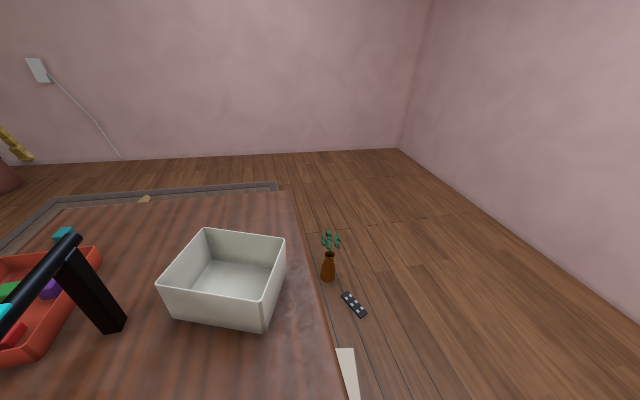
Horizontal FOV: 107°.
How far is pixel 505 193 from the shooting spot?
6.985ft

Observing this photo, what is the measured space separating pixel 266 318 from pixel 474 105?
2.747 meters

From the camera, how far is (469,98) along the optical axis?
239.3 cm

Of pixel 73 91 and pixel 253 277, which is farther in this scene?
pixel 73 91

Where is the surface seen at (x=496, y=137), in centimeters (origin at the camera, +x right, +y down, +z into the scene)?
(161.4, -57.2, 216.1)

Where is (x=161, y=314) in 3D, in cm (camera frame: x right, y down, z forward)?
(-35.8, 25.9, 53.4)

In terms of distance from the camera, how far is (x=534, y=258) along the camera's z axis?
1.840 metres

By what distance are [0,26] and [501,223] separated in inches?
187.36

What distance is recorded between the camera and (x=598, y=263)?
1.571 meters

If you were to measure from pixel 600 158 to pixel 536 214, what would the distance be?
547 millimetres

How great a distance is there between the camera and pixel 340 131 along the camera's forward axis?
131.24 inches

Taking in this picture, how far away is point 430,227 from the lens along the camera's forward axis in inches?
82.40

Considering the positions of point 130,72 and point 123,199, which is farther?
point 130,72

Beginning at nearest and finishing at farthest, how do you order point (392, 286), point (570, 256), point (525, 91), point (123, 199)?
point (392, 286)
point (570, 256)
point (525, 91)
point (123, 199)

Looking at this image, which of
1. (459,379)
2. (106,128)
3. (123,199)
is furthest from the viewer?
(106,128)

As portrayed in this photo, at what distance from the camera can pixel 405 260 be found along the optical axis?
175.2cm

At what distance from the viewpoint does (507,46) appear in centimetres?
199.6

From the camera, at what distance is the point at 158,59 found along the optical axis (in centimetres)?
241.5

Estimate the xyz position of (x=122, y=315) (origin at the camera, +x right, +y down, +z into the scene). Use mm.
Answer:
(-420, 245, 502)

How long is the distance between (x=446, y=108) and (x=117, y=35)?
3.434 meters

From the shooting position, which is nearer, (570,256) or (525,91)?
(570,256)

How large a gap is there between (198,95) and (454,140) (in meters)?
2.917

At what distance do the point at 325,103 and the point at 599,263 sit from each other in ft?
9.418
